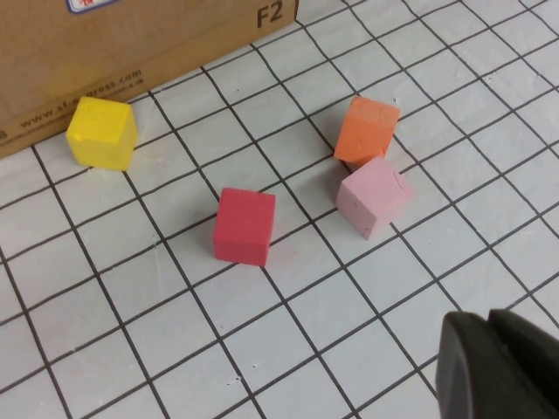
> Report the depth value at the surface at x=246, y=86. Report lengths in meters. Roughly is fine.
From where the picture was taken, the surface at x=246, y=86 is about 0.44 m away.
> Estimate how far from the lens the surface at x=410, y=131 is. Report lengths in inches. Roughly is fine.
The distance from the camera to the surface at x=410, y=131 is 17 in.
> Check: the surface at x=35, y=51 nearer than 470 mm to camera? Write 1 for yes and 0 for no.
1
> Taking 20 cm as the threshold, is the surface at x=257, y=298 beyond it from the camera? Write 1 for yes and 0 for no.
1
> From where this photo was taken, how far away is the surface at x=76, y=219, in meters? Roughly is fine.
The surface at x=76, y=219 sits 0.38 m from the camera.
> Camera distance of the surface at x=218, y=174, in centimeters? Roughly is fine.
The depth of the surface at x=218, y=174 is 40 cm.
